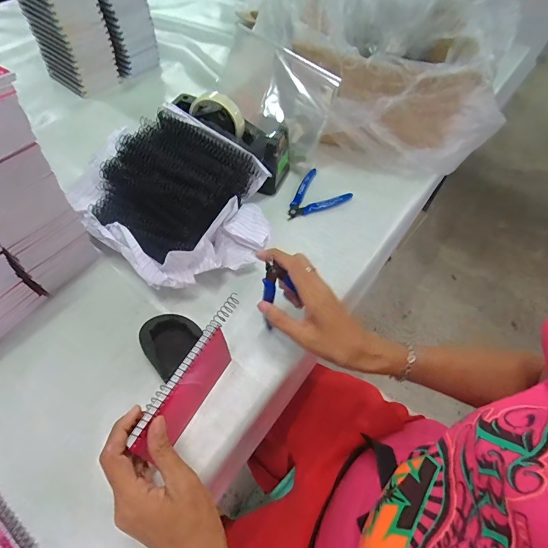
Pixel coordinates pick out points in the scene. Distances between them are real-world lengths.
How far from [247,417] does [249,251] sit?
22.6 centimetres

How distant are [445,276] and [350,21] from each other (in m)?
1.02

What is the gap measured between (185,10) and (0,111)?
1035 mm

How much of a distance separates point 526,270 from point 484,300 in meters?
0.24

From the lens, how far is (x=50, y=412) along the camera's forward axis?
37.5cm

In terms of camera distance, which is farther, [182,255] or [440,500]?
[182,255]

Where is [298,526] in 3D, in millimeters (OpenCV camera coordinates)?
(33, 344, 479)

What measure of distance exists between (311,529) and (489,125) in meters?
0.66

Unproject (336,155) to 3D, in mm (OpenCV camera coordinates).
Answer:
(112, -212, 627)

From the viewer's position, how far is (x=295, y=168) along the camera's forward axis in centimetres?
60.8

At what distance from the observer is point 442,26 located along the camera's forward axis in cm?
59.2

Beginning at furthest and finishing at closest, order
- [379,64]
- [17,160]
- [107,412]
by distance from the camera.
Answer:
[379,64] > [107,412] > [17,160]

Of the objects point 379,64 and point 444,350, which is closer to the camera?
point 444,350

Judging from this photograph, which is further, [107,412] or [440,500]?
[107,412]

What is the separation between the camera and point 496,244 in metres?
1.39

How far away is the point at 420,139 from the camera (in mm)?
563

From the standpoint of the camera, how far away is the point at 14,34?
33.27 inches

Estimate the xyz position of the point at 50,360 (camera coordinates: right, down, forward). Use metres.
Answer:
(-0.259, 0.101, 0.407)

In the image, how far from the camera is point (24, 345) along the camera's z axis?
418mm

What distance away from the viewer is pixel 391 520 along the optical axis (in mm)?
291

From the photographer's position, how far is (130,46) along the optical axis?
0.71m

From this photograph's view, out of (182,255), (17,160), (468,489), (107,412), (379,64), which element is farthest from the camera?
(379,64)

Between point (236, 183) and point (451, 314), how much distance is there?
106.1 centimetres
